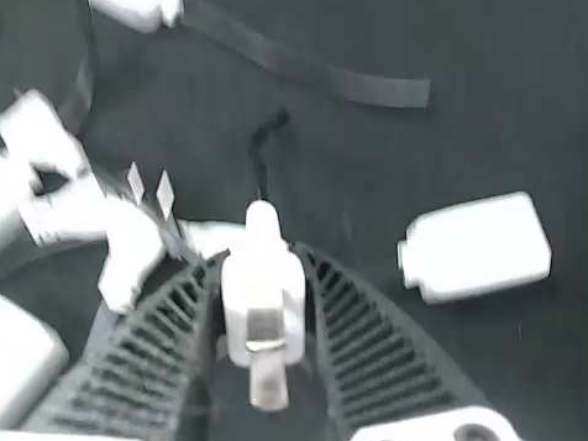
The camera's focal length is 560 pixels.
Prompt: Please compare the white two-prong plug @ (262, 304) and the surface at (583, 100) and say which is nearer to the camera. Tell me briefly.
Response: Closer: the white two-prong plug @ (262, 304)

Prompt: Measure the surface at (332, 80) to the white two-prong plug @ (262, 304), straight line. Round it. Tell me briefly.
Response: That's roughly 7 inches.

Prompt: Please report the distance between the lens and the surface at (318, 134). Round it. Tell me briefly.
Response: The camera is 10 inches from the surface at (318, 134).

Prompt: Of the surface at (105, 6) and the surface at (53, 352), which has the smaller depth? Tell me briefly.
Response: Should be the surface at (53, 352).

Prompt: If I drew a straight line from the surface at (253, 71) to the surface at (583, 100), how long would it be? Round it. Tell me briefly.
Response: 6 inches or so.

